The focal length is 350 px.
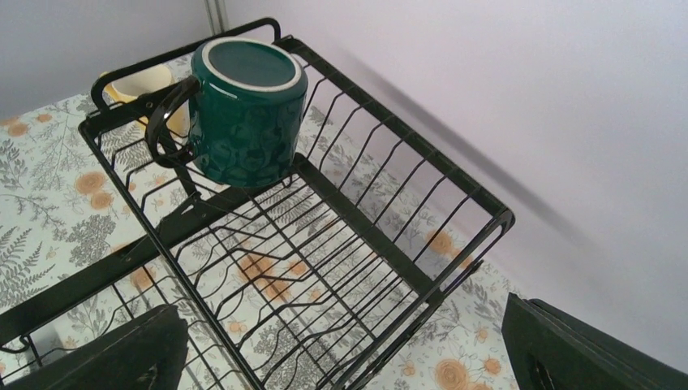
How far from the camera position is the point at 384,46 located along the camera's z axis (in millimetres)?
443

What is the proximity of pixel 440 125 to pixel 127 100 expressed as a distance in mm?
428

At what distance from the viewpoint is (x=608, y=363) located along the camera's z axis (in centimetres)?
6.2

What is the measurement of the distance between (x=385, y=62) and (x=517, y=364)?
425mm

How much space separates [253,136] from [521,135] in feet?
0.892

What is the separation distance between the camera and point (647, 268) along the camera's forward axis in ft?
1.076

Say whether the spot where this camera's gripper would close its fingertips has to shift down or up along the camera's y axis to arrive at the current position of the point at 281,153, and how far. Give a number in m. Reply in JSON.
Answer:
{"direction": "up", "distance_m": 0.069}

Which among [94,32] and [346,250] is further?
[94,32]

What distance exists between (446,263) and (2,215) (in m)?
0.620

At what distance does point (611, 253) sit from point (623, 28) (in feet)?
0.702

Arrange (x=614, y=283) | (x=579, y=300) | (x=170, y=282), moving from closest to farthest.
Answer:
(x=614, y=283) → (x=579, y=300) → (x=170, y=282)

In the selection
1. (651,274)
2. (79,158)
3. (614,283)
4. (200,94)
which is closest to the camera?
(200,94)

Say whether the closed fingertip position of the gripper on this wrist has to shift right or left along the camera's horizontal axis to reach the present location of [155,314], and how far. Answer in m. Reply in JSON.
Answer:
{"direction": "left", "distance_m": 0.048}

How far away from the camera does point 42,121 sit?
57.0cm

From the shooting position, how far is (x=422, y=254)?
0.505m

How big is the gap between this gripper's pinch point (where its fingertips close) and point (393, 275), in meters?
0.395

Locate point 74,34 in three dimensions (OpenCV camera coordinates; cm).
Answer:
(-47.2, -28.4, 59.9)

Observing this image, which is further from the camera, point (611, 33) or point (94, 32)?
point (94, 32)

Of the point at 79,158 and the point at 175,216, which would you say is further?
the point at 79,158

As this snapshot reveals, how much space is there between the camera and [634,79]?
26.3cm

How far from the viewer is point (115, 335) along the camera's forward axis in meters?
0.073

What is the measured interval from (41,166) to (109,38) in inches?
10.83

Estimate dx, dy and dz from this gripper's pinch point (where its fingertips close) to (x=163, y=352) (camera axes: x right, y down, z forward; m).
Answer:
(-0.047, 0.004, -0.010)

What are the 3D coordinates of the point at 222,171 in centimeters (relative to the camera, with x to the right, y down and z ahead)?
(-9.5, -2.1, 26.8)

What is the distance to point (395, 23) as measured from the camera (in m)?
0.409

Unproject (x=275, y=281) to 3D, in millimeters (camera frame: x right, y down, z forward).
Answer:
(-93, 110, 460)

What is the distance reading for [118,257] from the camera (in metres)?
0.392
